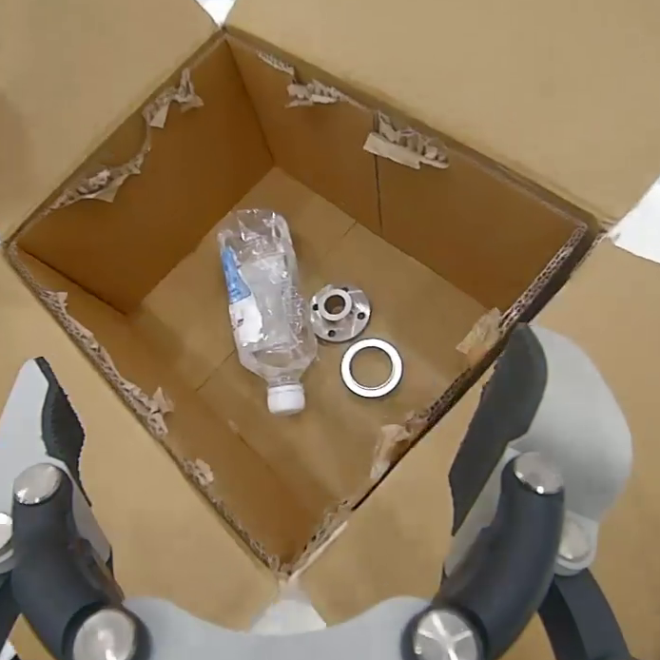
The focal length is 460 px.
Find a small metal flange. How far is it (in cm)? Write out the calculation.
Pixel: (339, 310)
Edges: (340, 286), (340, 343)
Span in the image = 343 - 286 = 57 px
Real span ≈ 5.0 cm
Depth = focal length × real span / span in the image = 460 × 5.0 / 57 = 40.4 cm
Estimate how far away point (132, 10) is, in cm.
33.7
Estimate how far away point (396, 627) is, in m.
0.06
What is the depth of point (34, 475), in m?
0.08
